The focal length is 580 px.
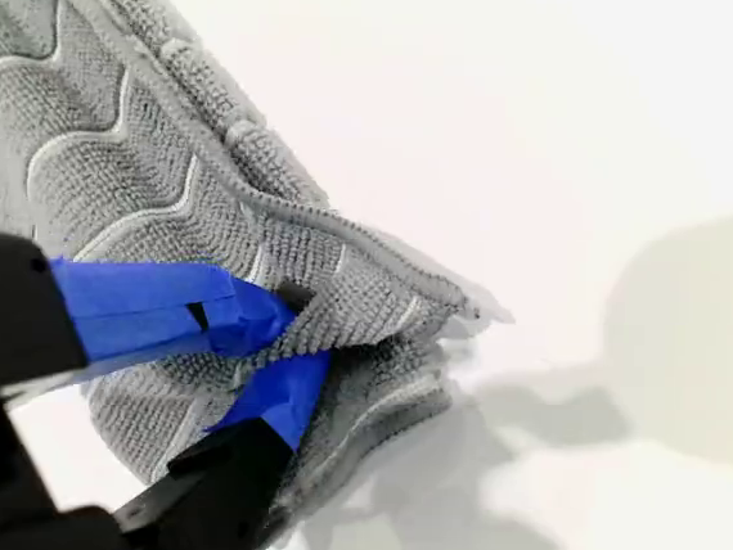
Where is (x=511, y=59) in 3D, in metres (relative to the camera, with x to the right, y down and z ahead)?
(0.031, -0.047, 0.127)

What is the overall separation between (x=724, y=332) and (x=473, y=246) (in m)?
0.057

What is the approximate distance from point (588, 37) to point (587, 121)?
17mm

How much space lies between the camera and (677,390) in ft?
0.440

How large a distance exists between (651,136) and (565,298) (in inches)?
1.57

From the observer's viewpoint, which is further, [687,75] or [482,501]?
[482,501]

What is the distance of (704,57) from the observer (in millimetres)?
113

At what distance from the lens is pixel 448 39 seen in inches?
5.18

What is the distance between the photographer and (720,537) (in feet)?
0.457

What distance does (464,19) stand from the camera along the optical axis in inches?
5.06

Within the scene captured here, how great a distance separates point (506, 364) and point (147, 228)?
0.336 feet

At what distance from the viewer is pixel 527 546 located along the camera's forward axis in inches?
6.26

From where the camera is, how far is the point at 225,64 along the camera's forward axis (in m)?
0.159

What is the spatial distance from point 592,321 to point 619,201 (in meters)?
0.029

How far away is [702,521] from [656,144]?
9.1 cm

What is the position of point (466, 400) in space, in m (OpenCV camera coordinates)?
(0.027, 0.033, 0.154)

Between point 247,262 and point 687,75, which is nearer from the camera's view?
point 687,75

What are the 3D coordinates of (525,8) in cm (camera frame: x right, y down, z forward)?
(3.4, -5.6, 12.4)

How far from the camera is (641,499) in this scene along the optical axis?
0.475ft

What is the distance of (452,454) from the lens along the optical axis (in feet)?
0.524
